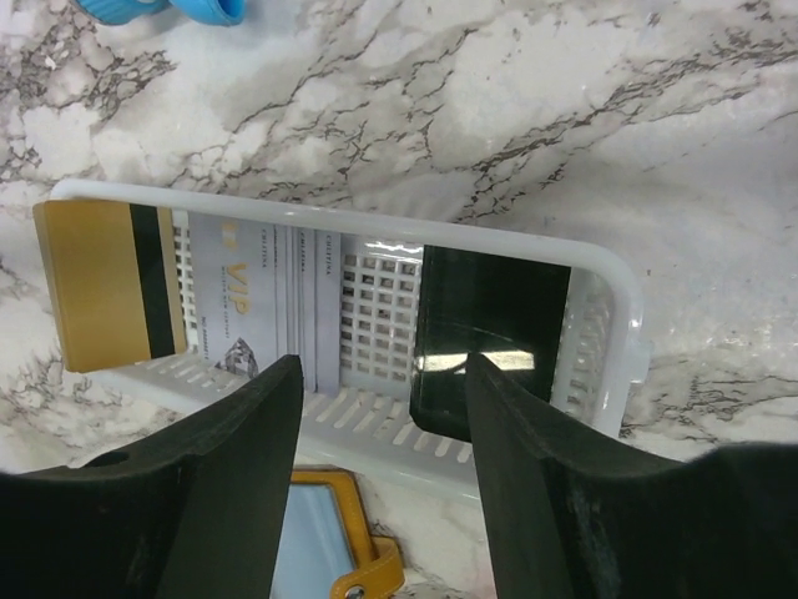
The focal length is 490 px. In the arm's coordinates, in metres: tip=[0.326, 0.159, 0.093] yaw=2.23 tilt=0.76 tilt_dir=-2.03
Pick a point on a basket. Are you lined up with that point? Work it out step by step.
Basket: at (362, 431)
Where the gripper would land if lowered straight down: (444, 321)
Gap right in the image ≈ -0.036 m
Gap up in the image ≈ -0.051 m
Image right, in the arm's axes = (cos(yaw), sin(yaw)) = (cos(2.23), sin(2.23)) = (-0.612, 0.790)
Image up, in the arm's axes = (-sin(yaw), cos(yaw)) = (-0.790, -0.612)
Move = gap right * image right + gap up * image up = -0.036 * (-0.612, 0.790) + (-0.051) * (-0.790, -0.612) = (0.062, 0.003) m
New position = tip + move = (0.326, 0.159) + (0.062, 0.003) = (0.388, 0.162) m
Length of the move = sqrt(0.062^2 + 0.003^2) = 0.062 m
Lined up (within 0.02 m)? 0.062 >= 0.02, so no
